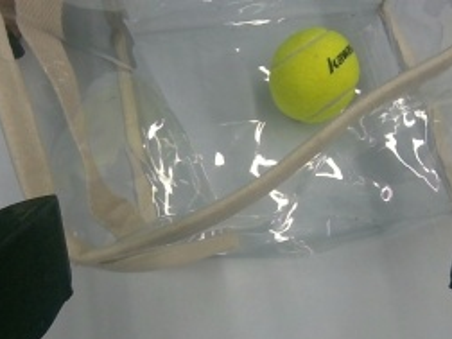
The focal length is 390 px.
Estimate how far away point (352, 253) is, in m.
0.292
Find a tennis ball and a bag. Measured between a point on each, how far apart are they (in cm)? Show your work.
Tennis ball: pixel (312, 65), depth ≈ 27.0 cm
Bag: pixel (189, 176), depth ≈ 30.4 cm
Gap in the image plane ≈ 11.6 cm
Depth gap = 30.4 - 27.0 = 3.4 cm
Total distance = √(gap in the image plane² + depth gap²) = √(11.6² + 3.4²) = 12.1 cm
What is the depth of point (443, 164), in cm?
31.0
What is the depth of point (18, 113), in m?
0.129
